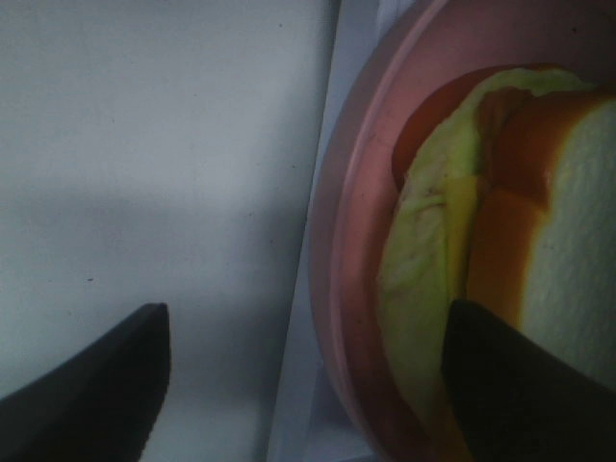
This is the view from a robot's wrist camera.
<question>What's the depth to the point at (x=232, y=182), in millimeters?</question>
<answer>211</answer>
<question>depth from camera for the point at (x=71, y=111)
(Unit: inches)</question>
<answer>7.0</answer>
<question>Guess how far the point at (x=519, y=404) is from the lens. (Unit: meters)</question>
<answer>0.086</answer>
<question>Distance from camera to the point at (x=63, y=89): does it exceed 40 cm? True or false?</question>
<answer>False.</answer>
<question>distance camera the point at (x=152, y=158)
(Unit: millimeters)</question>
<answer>193</answer>
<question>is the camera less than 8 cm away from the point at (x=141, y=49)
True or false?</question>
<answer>False.</answer>
